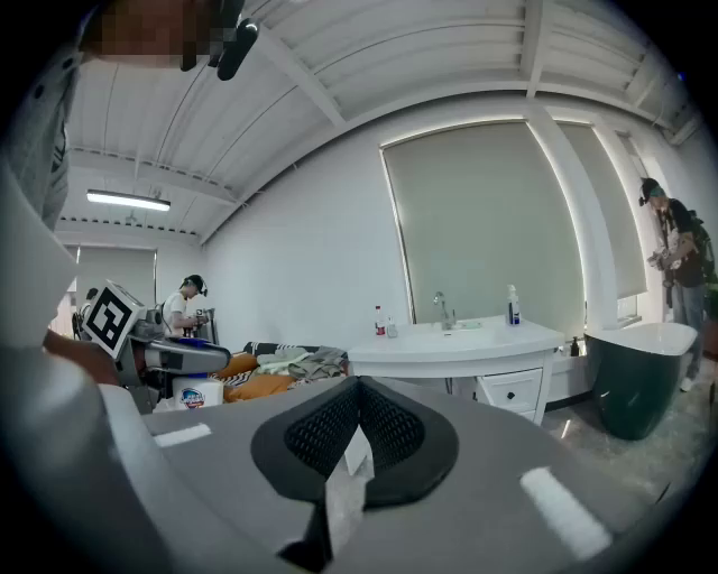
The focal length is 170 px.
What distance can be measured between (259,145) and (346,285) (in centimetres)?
194.8

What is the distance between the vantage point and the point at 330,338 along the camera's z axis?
4.948 feet

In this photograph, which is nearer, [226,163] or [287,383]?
[287,383]

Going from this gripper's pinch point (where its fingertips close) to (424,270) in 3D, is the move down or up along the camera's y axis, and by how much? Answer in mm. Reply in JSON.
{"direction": "up", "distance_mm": 204}

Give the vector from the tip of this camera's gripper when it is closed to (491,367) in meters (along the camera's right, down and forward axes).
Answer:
(0.580, 0.282, 0.472)

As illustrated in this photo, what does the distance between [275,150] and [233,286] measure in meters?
2.04

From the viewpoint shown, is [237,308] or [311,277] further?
[237,308]

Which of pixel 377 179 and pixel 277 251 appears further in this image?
pixel 277 251

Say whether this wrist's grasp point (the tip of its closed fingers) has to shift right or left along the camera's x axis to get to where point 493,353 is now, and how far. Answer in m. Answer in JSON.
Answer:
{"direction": "right", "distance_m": 0.553}

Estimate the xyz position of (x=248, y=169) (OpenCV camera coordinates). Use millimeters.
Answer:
(-1476, -1608, 1759)

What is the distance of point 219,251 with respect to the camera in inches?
104.96

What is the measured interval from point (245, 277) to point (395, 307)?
7.015 feet

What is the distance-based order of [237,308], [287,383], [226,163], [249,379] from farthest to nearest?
[237,308], [226,163], [249,379], [287,383]

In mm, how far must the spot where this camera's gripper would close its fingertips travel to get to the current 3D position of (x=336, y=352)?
1345

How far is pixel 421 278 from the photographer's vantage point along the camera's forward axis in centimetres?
133.6

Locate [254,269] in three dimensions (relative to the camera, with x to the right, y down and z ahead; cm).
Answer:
(-140.1, -26.5, 205.9)

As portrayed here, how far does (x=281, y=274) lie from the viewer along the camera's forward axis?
1.81m

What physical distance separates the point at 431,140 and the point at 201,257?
4670 millimetres

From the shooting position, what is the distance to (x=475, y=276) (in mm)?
1154

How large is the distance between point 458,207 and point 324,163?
1435mm

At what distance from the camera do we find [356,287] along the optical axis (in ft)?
4.59

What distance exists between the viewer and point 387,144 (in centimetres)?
131.1

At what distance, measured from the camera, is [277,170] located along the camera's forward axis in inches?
68.97

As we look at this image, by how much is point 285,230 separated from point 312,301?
2.961 feet

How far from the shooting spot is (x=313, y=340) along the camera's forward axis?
1.59m

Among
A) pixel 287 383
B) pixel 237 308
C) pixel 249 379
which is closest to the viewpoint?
pixel 287 383

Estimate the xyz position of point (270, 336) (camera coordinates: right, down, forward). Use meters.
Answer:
(-1.067, 0.581, 1.894)
